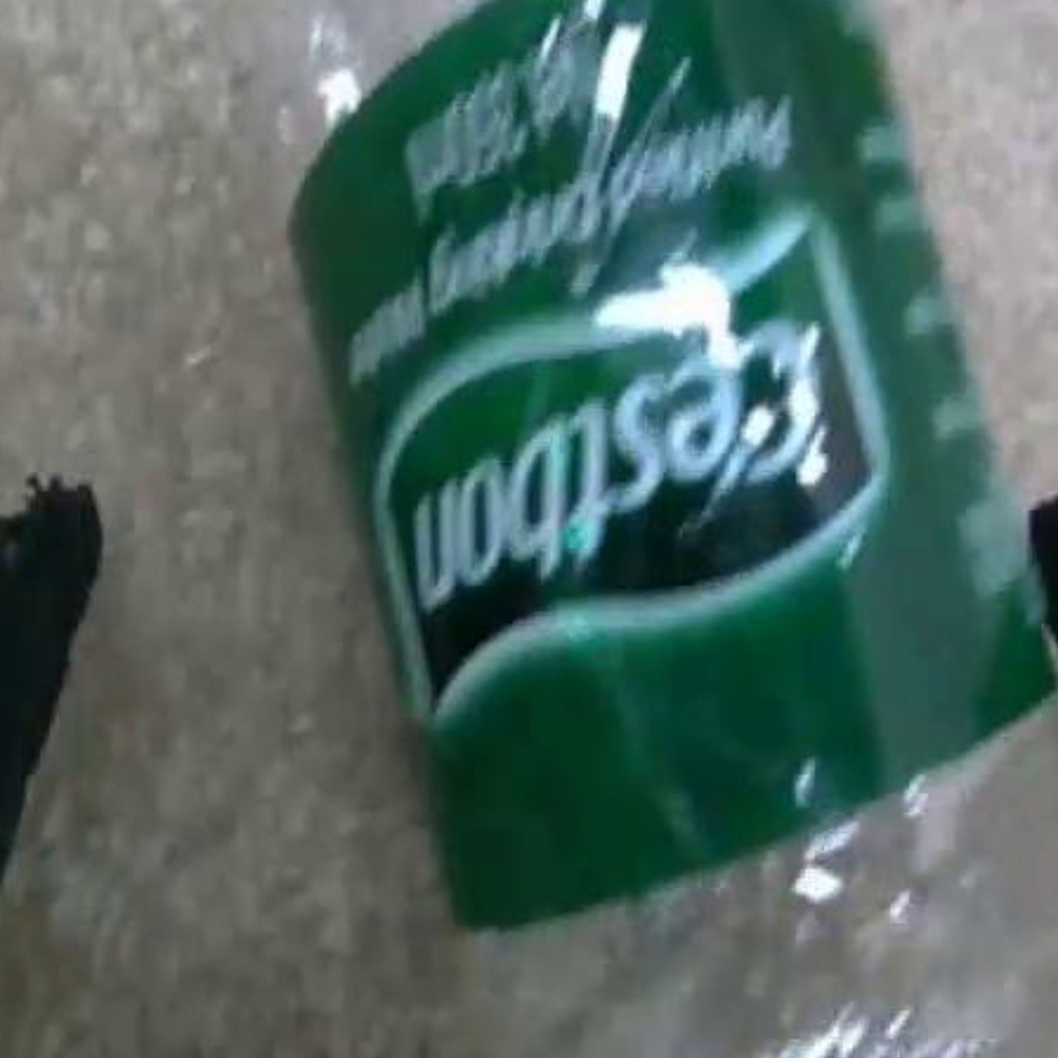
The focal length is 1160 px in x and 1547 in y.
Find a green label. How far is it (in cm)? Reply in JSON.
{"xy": [700, 544], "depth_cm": 8.6}
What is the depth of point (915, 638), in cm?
8.8
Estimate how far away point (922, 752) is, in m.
0.088
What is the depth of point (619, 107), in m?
0.089
